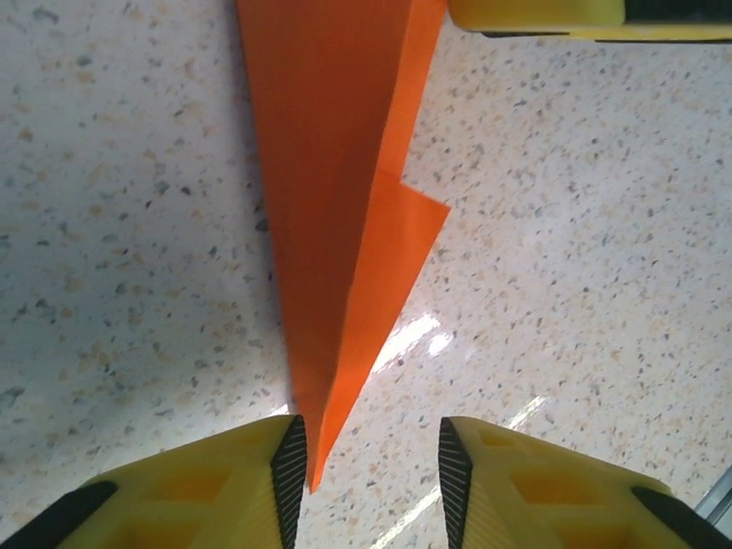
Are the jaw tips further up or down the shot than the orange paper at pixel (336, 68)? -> down
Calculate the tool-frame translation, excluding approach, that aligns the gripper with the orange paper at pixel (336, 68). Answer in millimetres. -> 10 millimetres to the left, 68 millimetres up
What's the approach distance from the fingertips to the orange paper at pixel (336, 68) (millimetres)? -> approx. 55 millimetres
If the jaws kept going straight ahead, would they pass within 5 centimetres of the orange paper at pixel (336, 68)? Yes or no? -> no
